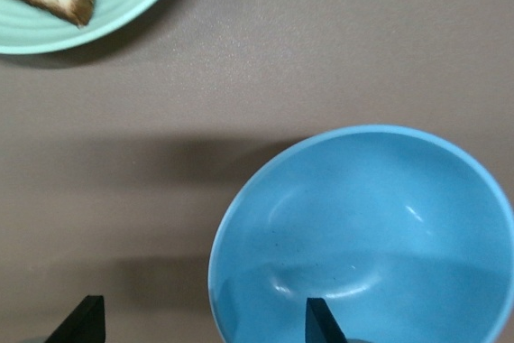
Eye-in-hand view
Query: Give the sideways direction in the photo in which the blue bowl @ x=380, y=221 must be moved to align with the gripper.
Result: left
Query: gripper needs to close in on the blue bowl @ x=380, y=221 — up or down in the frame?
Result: up
